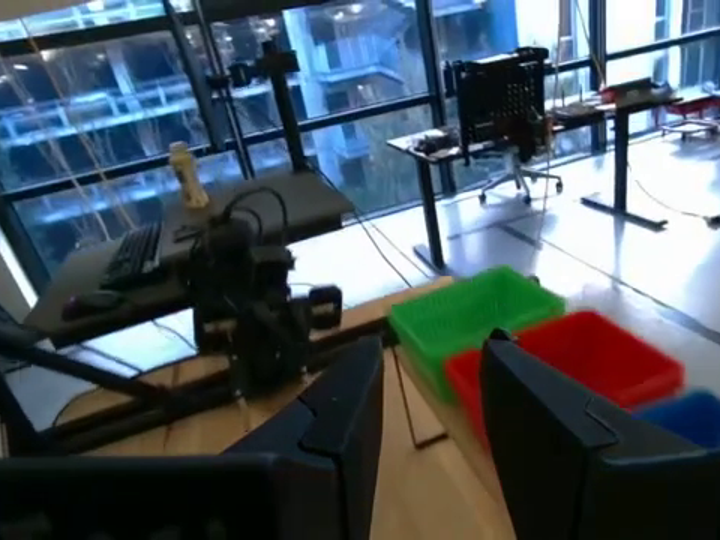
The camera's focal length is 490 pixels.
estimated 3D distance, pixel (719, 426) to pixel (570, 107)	2.87 m
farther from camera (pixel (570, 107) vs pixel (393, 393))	pixel (570, 107)
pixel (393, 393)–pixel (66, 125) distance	3.50 m
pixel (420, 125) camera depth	3.82 m
